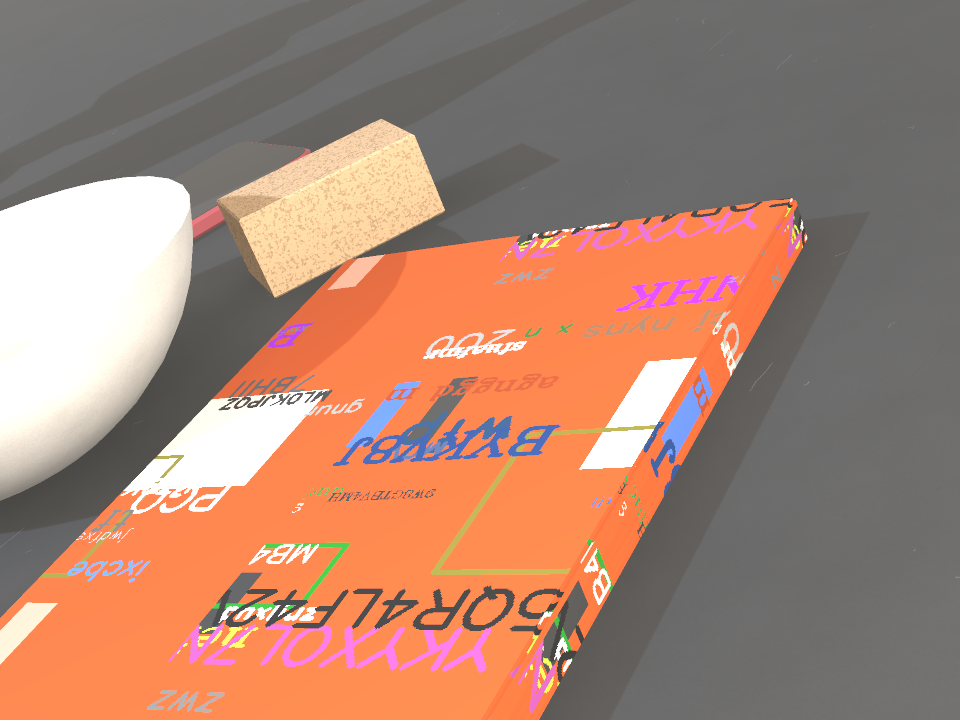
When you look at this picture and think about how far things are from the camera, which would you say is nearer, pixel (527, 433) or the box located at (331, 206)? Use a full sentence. Between pixel (527, 433) and the box located at (331, 206), the one that comes first in depth is pixel (527, 433).
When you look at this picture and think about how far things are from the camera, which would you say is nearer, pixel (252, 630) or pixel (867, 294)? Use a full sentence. Between pixel (252, 630) and pixel (867, 294), the one that comes first in depth is pixel (252, 630).
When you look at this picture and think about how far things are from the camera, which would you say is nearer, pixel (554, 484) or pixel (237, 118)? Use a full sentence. Between pixel (554, 484) and pixel (237, 118), the one that comes first in depth is pixel (554, 484).
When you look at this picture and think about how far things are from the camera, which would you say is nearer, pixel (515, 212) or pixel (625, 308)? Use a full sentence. Between pixel (515, 212) and pixel (625, 308), the one that comes first in depth is pixel (625, 308).
